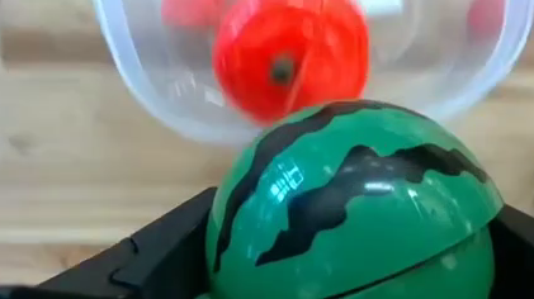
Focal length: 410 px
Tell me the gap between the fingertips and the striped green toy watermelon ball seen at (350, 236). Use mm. 46 millimetres
